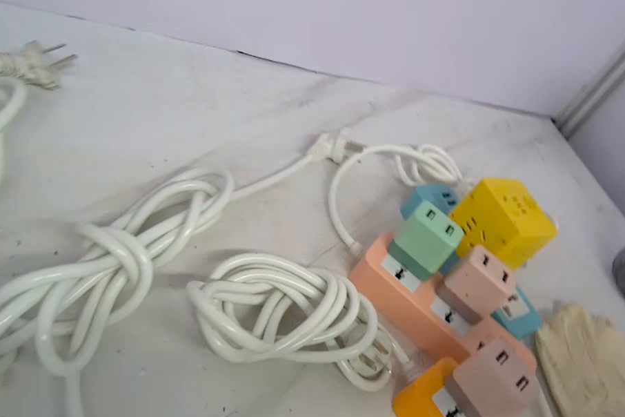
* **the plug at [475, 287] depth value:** 35.2 cm
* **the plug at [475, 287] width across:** 4.4 cm
